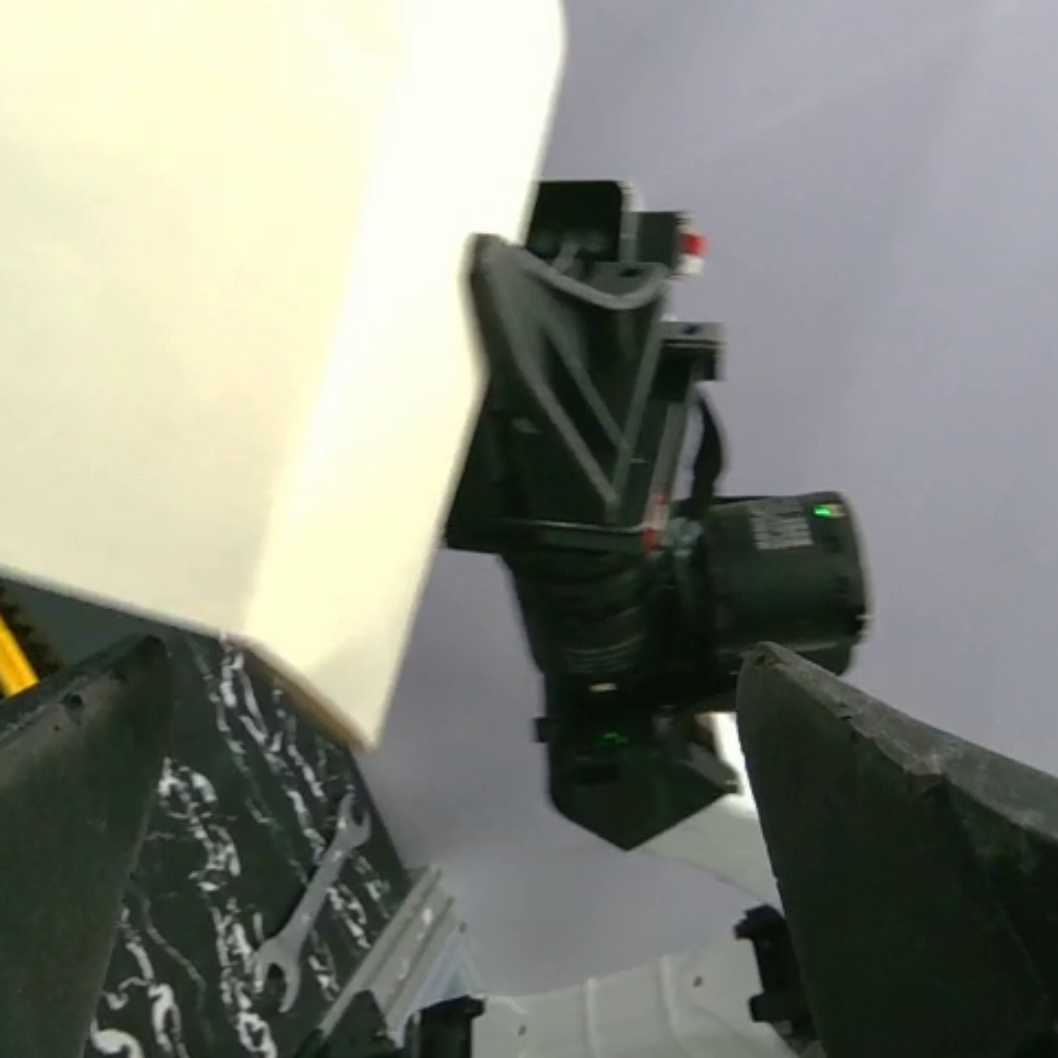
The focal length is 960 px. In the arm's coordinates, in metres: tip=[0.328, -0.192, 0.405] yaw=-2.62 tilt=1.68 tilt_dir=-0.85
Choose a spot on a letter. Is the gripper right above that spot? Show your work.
Letter: at (188, 331)
Where the gripper would land: (315, 705)
Gap right in the image ~ -0.057 m
Gap up in the image ~ 0.023 m
Image right, in the arm's axes = (cos(yaw), sin(yaw)) = (cos(-2.62), sin(-2.62)) = (-0.867, -0.498)
Image up, in the arm's axes = (-sin(yaw), cos(yaw)) = (0.498, -0.867)
Move = gap right * image right + gap up * image up = -0.057 * (-0.867, -0.498) + 0.023 * (0.498, -0.867) = (0.061, 0.008) m
Target = tip + move = (0.328, -0.192) + (0.061, 0.008) = (0.389, -0.184) m
Distance to move = sqrt(0.061**2 + 0.008**2) = 0.062 m
Lined up (within 0.02 m)? 0.062 >= 0.02, so no
